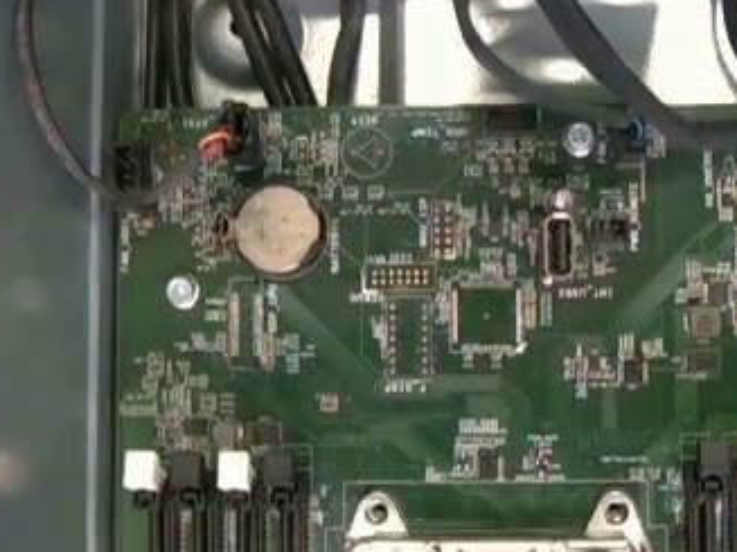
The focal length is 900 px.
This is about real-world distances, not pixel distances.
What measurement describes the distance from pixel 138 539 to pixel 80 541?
0.013 m

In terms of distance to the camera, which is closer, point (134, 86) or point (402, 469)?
point (402, 469)

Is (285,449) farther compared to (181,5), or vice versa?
(181,5)

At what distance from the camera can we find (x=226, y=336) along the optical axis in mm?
217

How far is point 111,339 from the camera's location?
0.724 feet

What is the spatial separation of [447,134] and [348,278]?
0.137ft

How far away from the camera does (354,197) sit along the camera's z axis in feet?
0.708

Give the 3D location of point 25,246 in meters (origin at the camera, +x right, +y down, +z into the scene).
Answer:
(-0.068, -0.006, 0.188)

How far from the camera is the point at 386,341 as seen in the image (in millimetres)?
212

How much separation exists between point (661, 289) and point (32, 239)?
0.138 metres

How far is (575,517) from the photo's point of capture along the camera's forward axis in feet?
0.667

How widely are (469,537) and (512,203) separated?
79 millimetres

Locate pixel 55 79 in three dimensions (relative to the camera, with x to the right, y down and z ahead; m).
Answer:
(-0.066, -0.042, 0.201)

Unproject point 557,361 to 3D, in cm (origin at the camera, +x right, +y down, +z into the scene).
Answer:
(4.5, 2.0, 20.7)

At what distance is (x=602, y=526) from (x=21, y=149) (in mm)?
149

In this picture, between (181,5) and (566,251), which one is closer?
(566,251)

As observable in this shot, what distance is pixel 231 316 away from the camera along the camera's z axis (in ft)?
0.713

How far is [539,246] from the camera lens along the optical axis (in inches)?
8.21

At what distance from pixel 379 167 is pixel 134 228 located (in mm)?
61

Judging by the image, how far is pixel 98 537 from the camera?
0.213m

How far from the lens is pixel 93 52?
217 millimetres
